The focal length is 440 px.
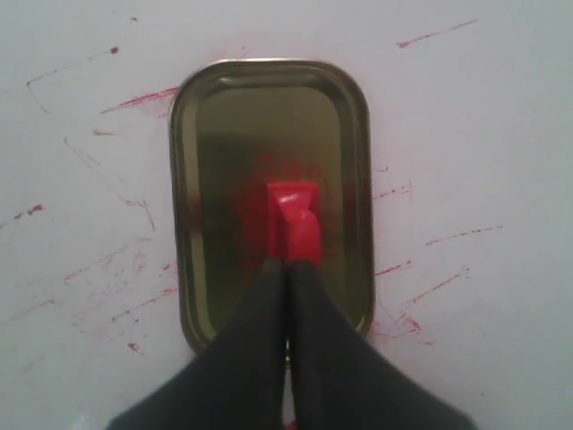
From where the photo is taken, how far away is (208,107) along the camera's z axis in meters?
0.200

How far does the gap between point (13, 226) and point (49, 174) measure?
0.027m

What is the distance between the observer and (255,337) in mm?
86

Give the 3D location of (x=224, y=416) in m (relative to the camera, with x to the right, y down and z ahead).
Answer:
(-0.008, 0.030, 0.061)

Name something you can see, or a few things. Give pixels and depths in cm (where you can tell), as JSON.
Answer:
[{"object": "gold tray", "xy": [208, 134], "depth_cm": 20.0}, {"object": "red stamp", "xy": [293, 214]}]

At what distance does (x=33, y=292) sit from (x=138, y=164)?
0.073 metres

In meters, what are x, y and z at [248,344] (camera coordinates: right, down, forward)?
(-0.007, 0.028, 0.083)

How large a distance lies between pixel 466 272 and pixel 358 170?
0.073 metres

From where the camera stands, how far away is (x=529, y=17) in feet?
0.709

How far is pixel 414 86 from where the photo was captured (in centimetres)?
21.2

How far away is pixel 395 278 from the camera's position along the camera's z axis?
0.696 ft

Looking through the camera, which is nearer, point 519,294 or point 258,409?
point 258,409

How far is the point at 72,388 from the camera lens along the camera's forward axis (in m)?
0.200

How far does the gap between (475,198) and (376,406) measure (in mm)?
175

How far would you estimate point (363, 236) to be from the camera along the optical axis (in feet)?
0.680

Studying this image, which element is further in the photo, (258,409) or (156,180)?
(156,180)

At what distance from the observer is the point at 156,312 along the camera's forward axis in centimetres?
20.3
